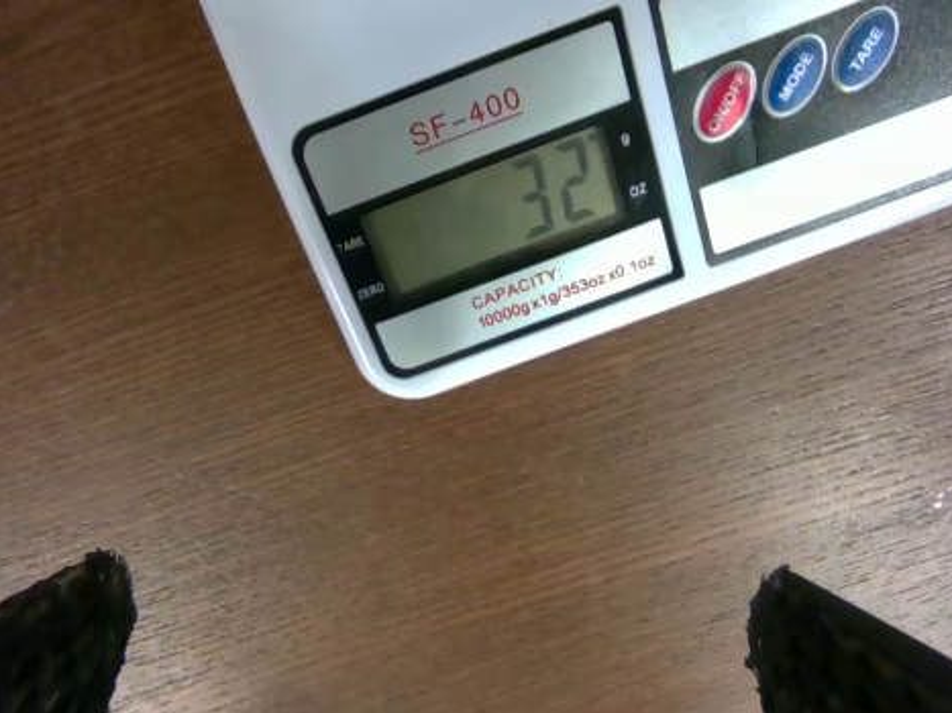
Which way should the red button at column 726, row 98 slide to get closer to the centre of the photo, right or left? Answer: left
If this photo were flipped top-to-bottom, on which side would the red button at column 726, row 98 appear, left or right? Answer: right
